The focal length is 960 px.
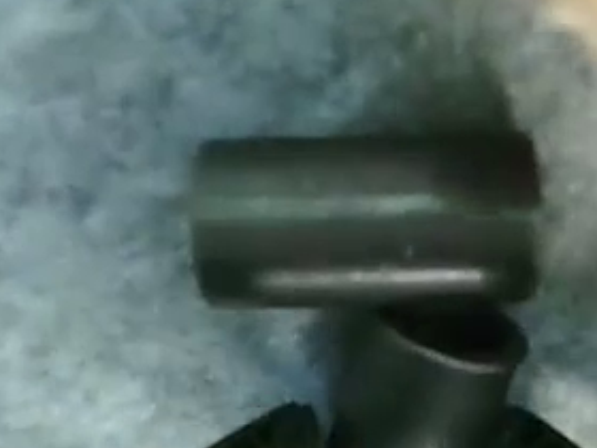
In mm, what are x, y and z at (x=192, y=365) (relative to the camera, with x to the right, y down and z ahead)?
(-13, 17, 119)

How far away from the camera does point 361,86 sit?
0.338 ft

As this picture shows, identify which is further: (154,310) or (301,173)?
(154,310)

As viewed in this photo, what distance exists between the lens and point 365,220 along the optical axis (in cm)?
9.4

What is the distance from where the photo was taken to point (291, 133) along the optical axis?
106 mm

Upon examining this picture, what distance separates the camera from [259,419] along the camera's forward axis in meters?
0.117

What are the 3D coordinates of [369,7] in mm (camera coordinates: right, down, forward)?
(7, -22, 100)

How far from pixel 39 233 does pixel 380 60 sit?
0.044 m

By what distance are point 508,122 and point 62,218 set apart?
0.051 metres

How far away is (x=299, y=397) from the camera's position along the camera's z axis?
0.390ft

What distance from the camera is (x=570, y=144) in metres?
0.104

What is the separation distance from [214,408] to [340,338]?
0.019 meters

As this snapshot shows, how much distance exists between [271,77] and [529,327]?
0.042 metres

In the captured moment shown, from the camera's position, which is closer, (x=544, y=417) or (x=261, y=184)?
(x=261, y=184)

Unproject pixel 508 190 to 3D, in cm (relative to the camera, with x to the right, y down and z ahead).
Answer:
(2.0, -0.3, 9.2)

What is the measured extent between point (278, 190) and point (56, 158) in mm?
29

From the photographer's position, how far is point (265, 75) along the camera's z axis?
0.104m

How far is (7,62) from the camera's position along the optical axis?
106mm

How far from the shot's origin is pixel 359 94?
104 mm

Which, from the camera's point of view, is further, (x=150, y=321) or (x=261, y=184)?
(x=150, y=321)

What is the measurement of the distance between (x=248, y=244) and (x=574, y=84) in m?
0.039
